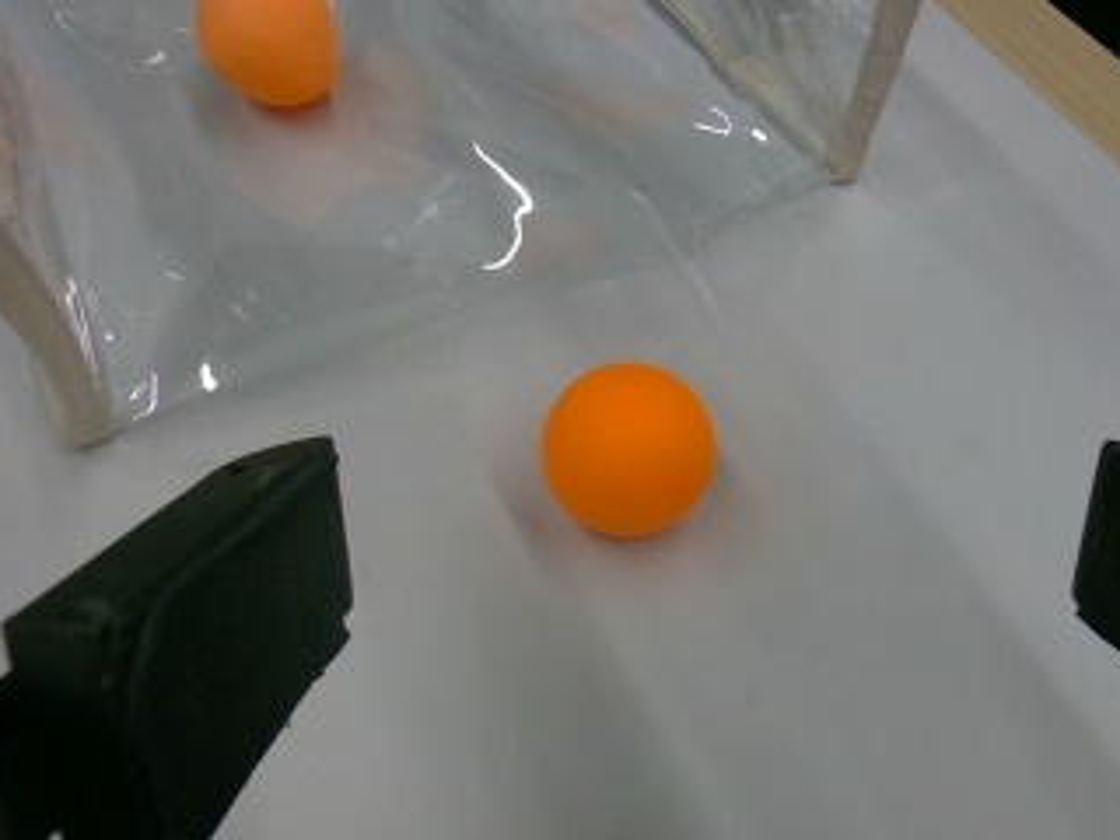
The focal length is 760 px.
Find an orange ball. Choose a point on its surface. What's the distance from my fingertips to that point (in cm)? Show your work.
Where the fingertips would meet: at (706, 463), depth ≈ 11.2 cm
Orange ball: at (628, 428), depth ≈ 16.2 cm
Forward = object depth - fingertip depth = 16.2 - 11.2 = 5.0 cm
Right of the fingertips ≈ -1.3 cm
Down from the fingertips ≈ -0.4 cm
Distance = √(forward² + right² + down²) = √(5.0² + (-1.3)² + (-0.4)²) = 5.2 cm
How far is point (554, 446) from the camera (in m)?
0.169
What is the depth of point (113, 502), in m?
0.172
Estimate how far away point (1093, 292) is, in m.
0.249
